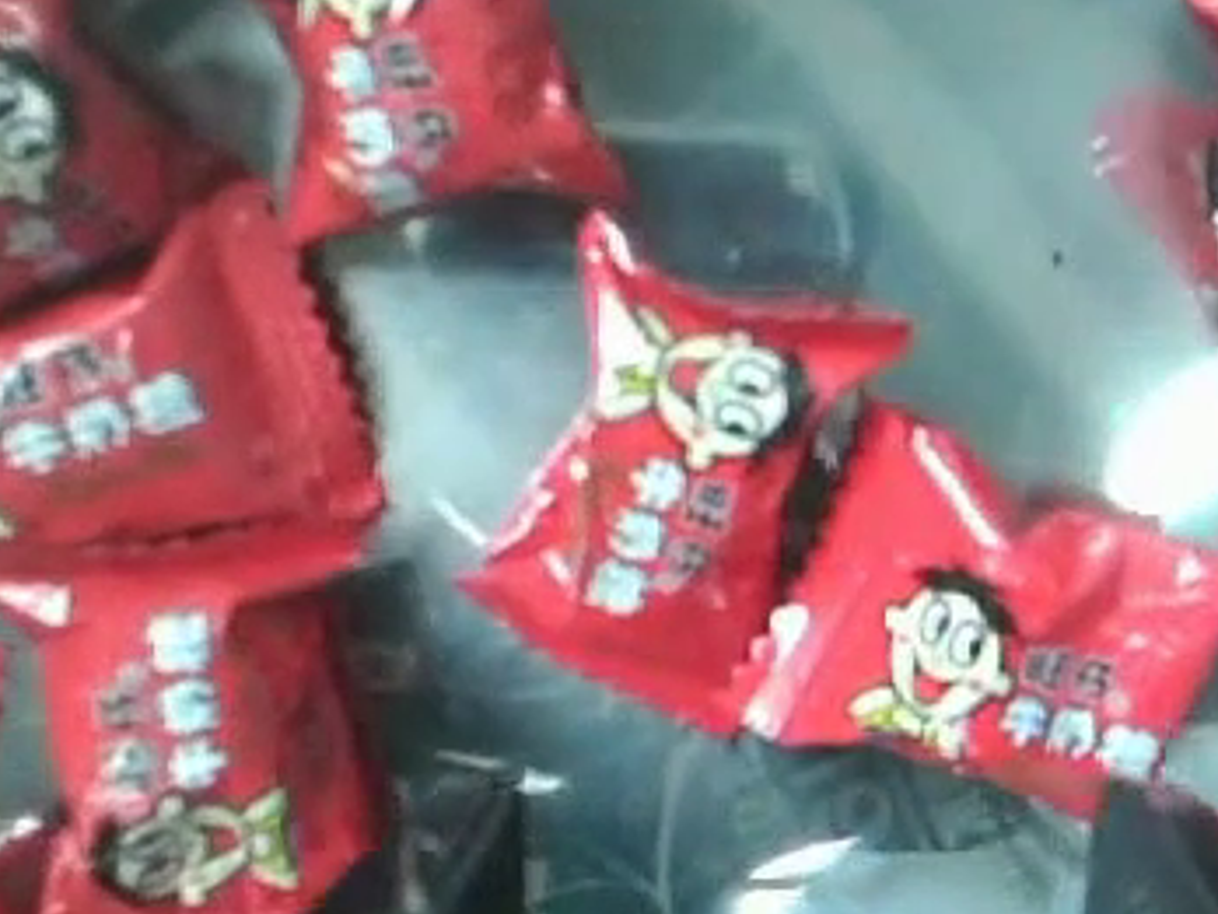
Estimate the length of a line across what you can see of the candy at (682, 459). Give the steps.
Actual size ≈ 3.4 cm
Endpoints: (604, 680), (739, 301)
Size in pixels = sqrt((739 - 604)^2 + (680 - 301)^2) = 402 px
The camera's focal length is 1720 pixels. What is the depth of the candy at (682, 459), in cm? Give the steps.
Depth = focal length * actual size / size in pixels = 1720 * 3.4 / 402 = 14.5 cm
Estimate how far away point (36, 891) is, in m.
0.14
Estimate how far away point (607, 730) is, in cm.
15.6
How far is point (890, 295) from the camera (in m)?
0.15
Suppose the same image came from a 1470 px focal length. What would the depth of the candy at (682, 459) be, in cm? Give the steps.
Depth = focal length * actual size / size in pixels = 1470 * 3.4 / 402 = 12.4 cm
